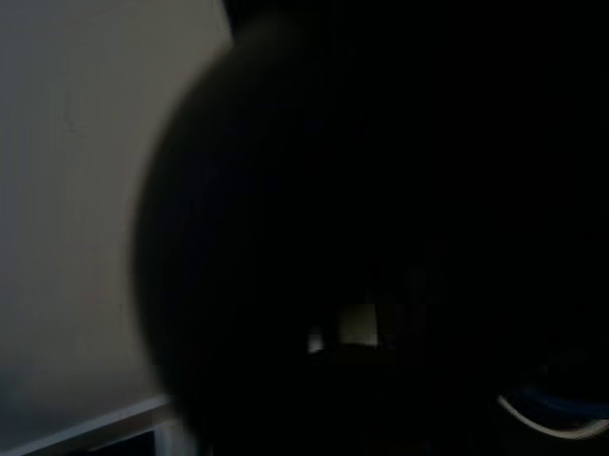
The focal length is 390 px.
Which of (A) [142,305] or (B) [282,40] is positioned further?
(A) [142,305]

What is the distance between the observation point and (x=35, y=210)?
1.230 feet

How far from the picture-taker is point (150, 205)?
19.3 centimetres

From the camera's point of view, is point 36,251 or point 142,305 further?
point 36,251

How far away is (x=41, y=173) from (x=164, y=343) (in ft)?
0.891

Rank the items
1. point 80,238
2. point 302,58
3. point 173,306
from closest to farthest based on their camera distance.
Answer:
point 302,58, point 173,306, point 80,238

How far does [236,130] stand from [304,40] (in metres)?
0.036

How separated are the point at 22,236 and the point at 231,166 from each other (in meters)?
0.376

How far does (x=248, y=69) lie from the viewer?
13.1 cm

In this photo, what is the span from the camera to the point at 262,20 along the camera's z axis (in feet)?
0.397

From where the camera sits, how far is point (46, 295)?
1.459 feet

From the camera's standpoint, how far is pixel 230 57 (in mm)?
145

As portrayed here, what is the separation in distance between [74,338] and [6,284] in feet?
0.362

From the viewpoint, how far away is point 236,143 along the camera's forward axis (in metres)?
0.126

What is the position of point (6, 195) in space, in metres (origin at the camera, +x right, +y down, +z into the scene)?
(-0.279, -0.027, 0.360)

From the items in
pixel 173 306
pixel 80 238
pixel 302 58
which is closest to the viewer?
pixel 302 58

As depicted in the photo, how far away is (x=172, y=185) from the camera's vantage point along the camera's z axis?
17.7 cm

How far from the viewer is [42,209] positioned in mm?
375

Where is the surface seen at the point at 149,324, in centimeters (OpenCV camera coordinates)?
(-7.5, 4.9, 18.6)

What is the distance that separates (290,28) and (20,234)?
402mm

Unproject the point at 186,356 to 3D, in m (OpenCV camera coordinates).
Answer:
(-0.044, 0.050, 0.145)

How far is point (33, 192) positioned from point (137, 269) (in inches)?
9.77

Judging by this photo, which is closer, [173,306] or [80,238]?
[173,306]
